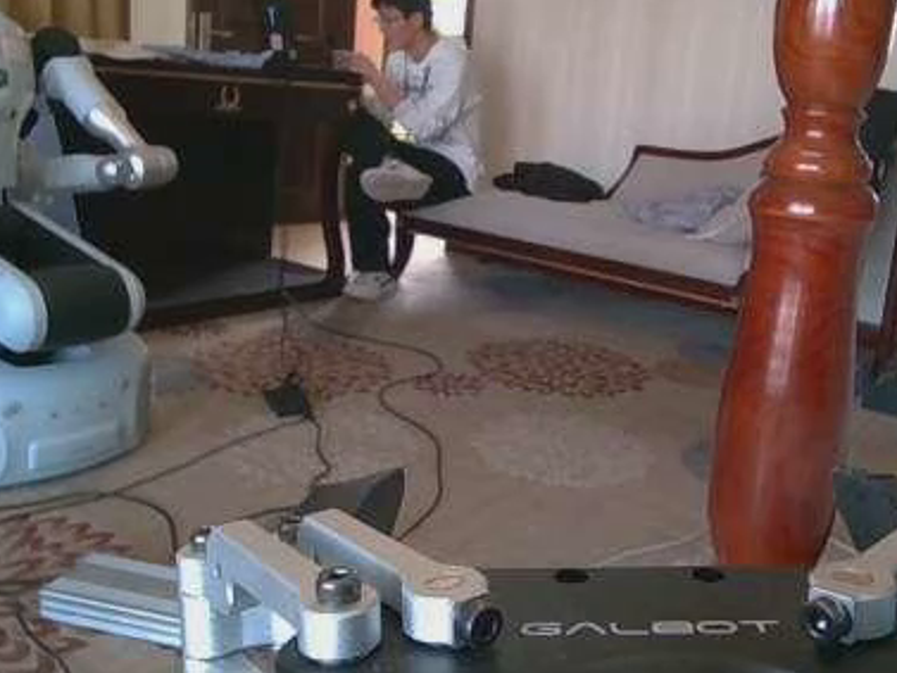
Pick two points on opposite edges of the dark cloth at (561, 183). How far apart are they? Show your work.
Physical size ≈ 42.2 cm
Endpoints: (509, 173), (602, 191)
Apparent size = sqrt((602 - 509)^2 + (191 - 173)^2) = 95 px
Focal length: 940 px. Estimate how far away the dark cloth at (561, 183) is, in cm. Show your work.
Distance = focal length * physical size / apparent size = 940 * 42.2 / 95 = 417.6 cm
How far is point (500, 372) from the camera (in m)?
2.843
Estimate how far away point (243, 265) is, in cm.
339.4
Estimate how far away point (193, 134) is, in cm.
296.4
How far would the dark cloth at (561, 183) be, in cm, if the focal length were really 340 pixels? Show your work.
Distance = focal length * physical size / apparent size = 340 * 42.2 / 95 = 151.0 cm
